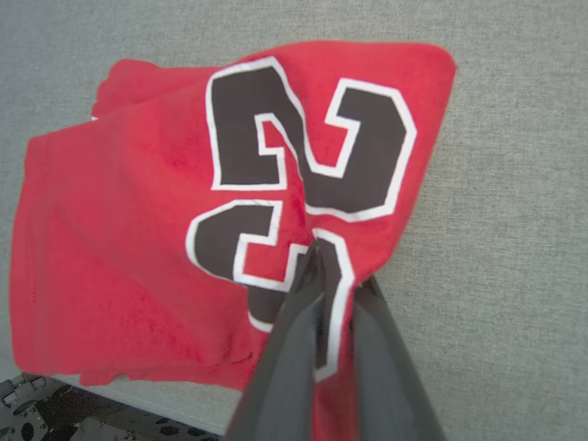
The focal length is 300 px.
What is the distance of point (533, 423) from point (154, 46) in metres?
0.30

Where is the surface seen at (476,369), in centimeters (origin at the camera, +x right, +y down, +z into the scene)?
(8.2, 6.7, 12.8)

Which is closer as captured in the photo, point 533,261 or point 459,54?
point 533,261

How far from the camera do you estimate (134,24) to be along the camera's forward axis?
214mm

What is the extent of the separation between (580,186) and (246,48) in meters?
0.19

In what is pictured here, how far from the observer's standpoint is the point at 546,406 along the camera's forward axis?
0.12 m

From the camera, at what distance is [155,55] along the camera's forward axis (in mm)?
203

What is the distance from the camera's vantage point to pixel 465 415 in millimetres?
127

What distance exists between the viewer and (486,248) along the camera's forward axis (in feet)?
0.43

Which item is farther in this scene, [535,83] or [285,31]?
[285,31]

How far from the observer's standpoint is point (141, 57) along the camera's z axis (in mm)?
206

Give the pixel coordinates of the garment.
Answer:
[135,233]

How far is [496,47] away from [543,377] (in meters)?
0.16

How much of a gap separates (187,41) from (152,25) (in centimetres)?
3.4

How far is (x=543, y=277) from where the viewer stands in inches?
4.87

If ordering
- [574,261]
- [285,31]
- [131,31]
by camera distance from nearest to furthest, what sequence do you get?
[574,261] < [285,31] < [131,31]

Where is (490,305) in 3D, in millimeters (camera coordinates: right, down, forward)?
(90, 39, 129)

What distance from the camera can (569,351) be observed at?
11.7 centimetres
